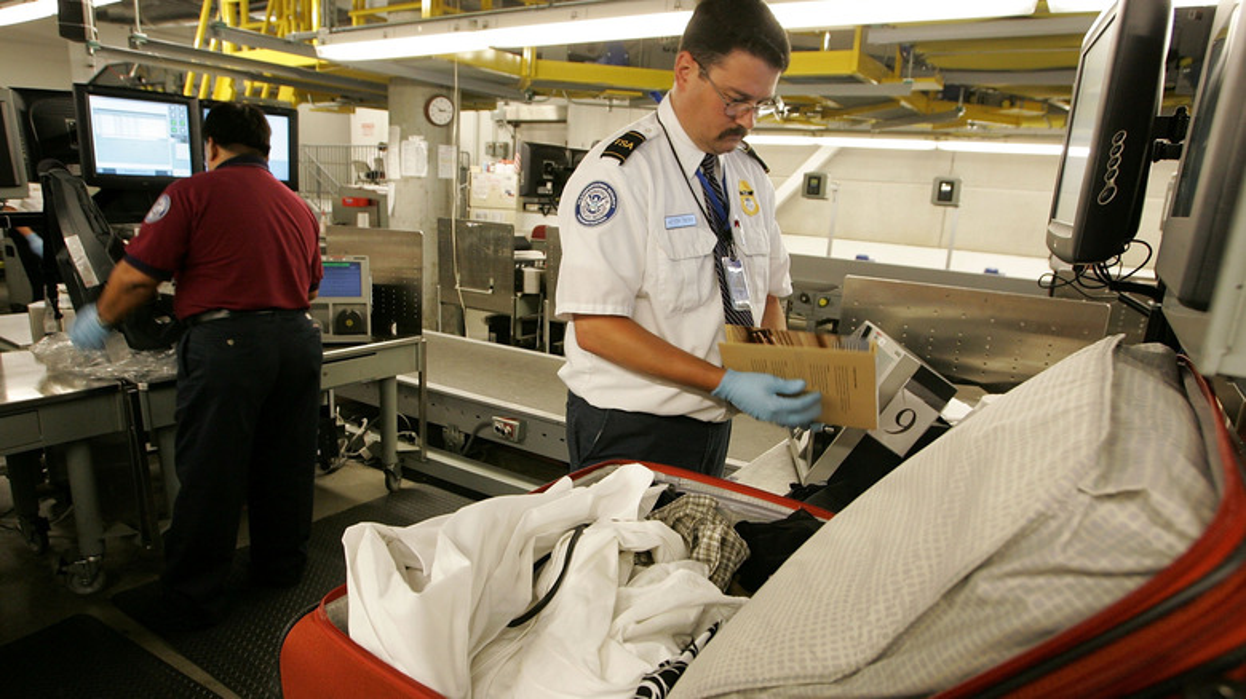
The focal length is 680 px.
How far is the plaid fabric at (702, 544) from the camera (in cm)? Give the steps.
Endpoints: (664, 492), (740, 567)
True size ≈ 14.8 cm
Apparent size = √((740 - 664)² + (567 - 492)²) = 107 px
Depth = focal length · true size / apparent size = 680 · 14.8 / 107 = 94.1 cm
